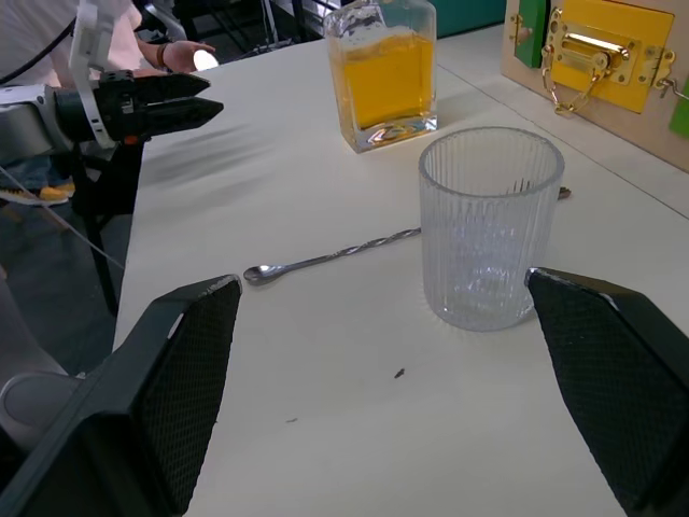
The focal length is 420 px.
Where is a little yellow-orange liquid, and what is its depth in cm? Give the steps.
Position in the image: (383, 78)
Edge pixels: (336, 95), (432, 75)
Apparent size = sqrt((432 - 336)^2 + (95 - 75)^2) = 98 px
Real size: about 9.0 cm
Distance from the camera = focal length * real size / apparent size = 420 * 9.0 / 98 = 38.6 cm
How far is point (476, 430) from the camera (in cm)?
19.9
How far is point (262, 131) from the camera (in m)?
0.47
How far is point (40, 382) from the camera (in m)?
0.40
